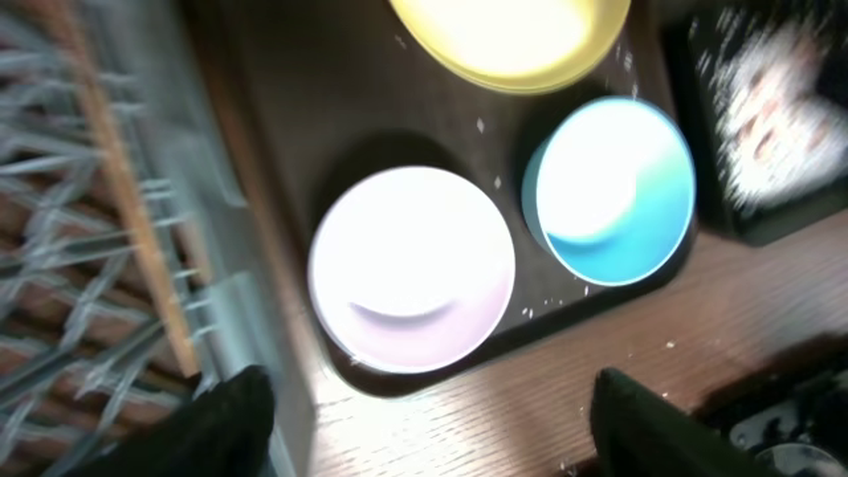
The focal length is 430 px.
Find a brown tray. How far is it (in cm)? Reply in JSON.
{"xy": [361, 107], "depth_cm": 27.7}
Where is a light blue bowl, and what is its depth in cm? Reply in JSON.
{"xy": [616, 133], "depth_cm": 30.0}
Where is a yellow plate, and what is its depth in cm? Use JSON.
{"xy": [522, 47], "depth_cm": 29.9}
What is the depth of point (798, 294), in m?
0.386
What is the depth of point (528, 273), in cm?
31.6
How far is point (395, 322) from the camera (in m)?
0.291
